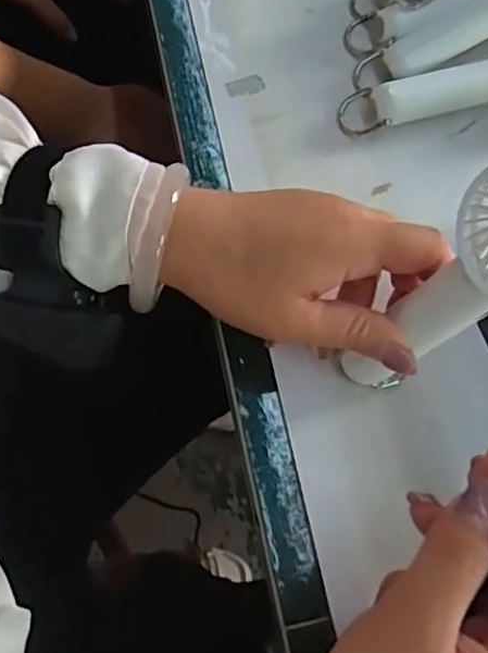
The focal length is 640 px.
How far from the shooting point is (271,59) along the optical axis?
15.30 inches

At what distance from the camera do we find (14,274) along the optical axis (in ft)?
0.985

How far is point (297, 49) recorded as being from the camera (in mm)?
393

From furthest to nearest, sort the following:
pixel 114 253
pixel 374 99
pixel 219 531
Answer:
pixel 219 531 → pixel 374 99 → pixel 114 253

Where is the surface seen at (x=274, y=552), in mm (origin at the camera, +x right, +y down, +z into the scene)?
(12, 99, 304)

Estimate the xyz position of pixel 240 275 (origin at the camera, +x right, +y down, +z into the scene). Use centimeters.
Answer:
(-0.2, -2.2, 26.8)

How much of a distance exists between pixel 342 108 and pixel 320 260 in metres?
0.158

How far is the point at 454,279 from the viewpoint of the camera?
263 millimetres

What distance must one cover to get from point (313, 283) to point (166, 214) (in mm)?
68

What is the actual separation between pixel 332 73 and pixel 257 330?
0.195 m

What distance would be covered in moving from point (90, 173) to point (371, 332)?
0.138 m

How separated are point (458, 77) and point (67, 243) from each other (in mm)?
250

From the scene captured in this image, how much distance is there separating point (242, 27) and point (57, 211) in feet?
0.667

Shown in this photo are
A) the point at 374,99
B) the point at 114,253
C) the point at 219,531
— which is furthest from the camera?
the point at 219,531

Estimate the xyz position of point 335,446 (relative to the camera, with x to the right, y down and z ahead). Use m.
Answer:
(0.043, 0.057, 0.326)

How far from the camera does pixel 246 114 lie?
0.376 m

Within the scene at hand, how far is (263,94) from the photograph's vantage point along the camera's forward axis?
15.02 inches

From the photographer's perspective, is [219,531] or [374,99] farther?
[219,531]

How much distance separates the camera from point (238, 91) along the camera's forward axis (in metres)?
0.380

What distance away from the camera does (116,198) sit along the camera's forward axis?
265 millimetres

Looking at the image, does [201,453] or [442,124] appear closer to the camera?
[442,124]

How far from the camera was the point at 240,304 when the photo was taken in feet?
0.908

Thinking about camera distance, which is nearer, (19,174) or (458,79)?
(19,174)
